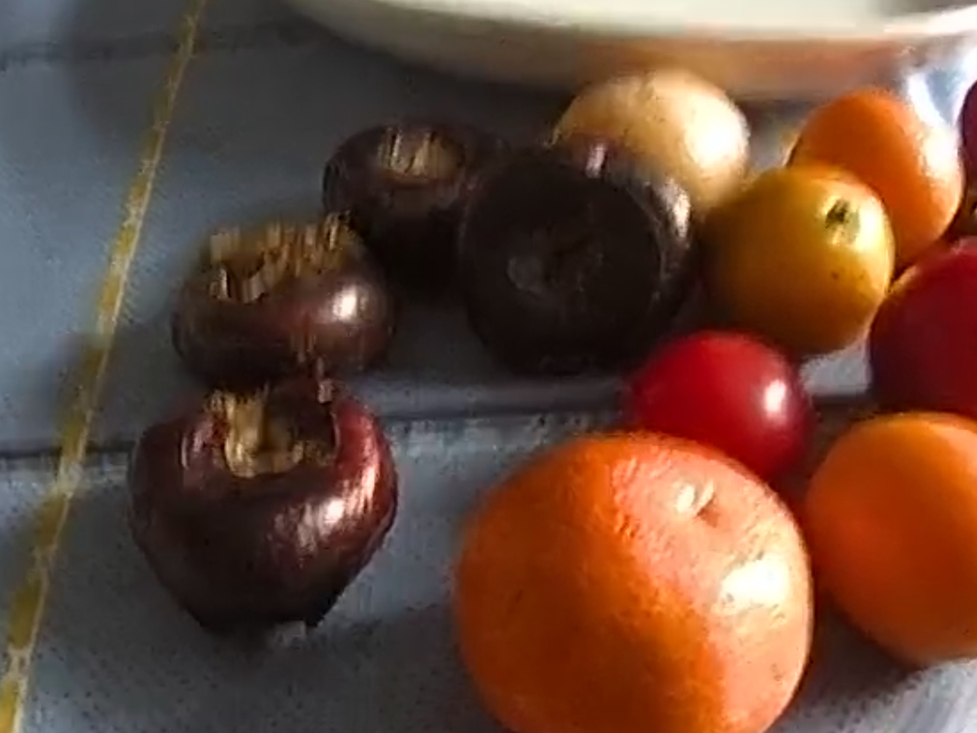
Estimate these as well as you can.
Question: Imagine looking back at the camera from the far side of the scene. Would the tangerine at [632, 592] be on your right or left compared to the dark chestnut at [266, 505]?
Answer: left

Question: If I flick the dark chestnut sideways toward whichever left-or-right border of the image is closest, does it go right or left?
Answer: left

